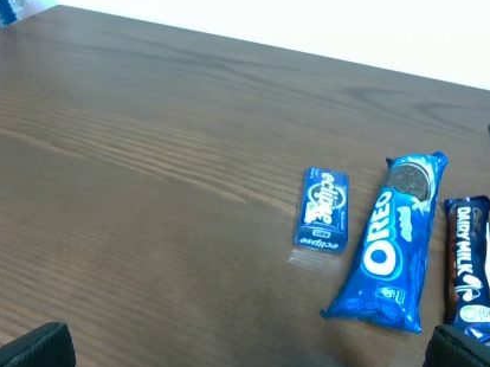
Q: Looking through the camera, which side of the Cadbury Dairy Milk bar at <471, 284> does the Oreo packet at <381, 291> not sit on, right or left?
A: right
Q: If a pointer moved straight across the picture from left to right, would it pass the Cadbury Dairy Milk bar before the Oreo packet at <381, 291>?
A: no
